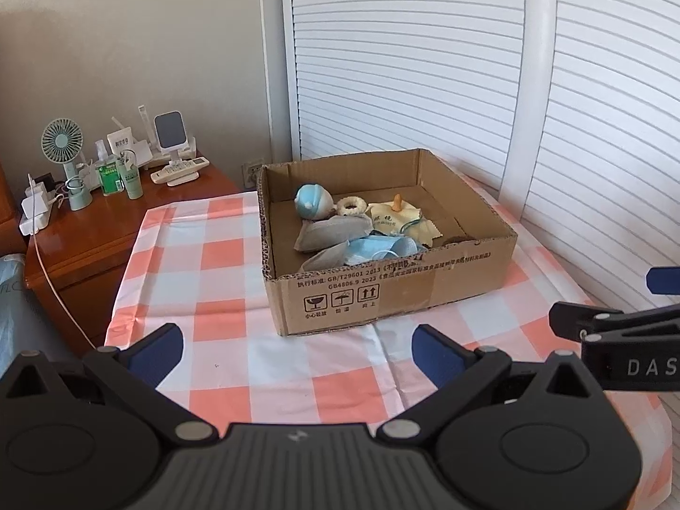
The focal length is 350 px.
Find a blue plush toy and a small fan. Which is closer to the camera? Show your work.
Blue plush toy: pixel (312, 200), depth: about 43.9 cm
Small fan: pixel (60, 153), depth: about 63.4 cm
Depths: 43.9 < 63.4
Answer: blue plush toy
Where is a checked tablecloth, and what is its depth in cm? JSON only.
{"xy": [226, 380], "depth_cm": 29.8}
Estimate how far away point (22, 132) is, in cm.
68.8
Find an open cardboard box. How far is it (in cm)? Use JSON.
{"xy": [396, 290], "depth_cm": 31.6}
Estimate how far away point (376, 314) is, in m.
0.331
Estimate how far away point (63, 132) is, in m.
0.622
